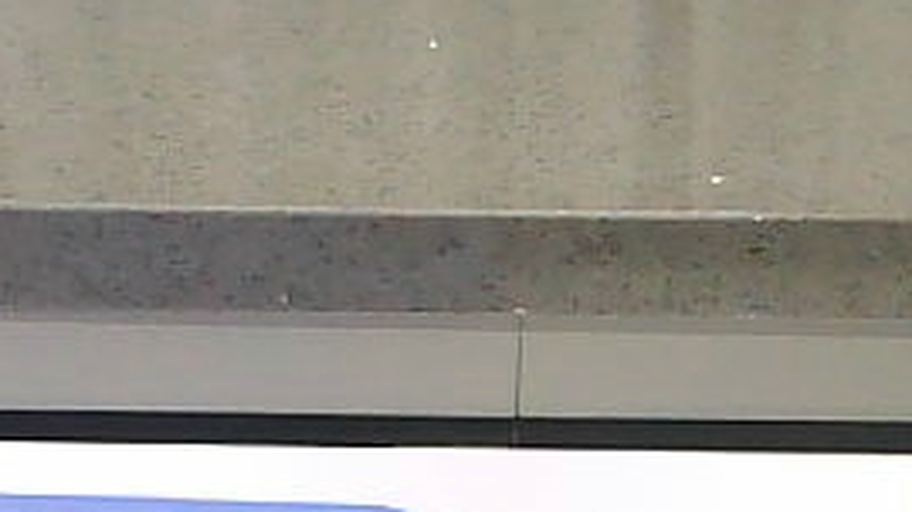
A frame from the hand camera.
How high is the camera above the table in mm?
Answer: about 301 mm
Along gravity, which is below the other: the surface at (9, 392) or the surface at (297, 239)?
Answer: the surface at (9, 392)
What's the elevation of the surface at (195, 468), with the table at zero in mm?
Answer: about 0 mm
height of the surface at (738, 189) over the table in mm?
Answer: about 91 mm
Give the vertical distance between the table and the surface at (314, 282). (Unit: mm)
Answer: about 64 mm
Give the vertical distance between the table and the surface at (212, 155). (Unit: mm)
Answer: about 92 mm
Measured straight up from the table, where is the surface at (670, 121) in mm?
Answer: about 92 mm
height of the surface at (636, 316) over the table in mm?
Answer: about 51 mm
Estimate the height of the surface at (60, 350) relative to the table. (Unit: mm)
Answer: about 35 mm
